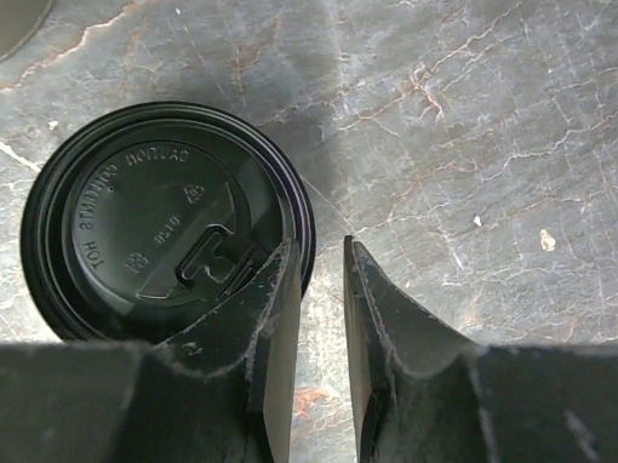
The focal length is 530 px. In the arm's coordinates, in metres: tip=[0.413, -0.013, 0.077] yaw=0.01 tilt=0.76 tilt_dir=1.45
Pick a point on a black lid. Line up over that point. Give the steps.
Black lid: at (167, 203)
Going straight down, the gripper lands at: (311, 231)
Error right in the image ≈ -0.047 m
Error up in the image ≈ 0.010 m
Image right, in the arm's axes = (cos(yaw), sin(yaw)) = (cos(0.01), sin(0.01)) = (1.000, 0.010)
Image up, in the arm's axes = (-sin(yaw), cos(yaw)) = (-0.010, 1.000)
Move = error right × image right + error up × image up = -0.047 × (1.000, 0.010) + 0.010 × (-0.010, 1.000) = (-0.047, 0.010) m
New position = tip + move = (0.413, -0.013) + (-0.047, 0.010) = (0.366, -0.003) m
Distance to move = √((-0.047)² + 0.010²) = 0.048 m
Lined up before moving (within 0.02 m)? 0.048 ≥ 0.02, so no
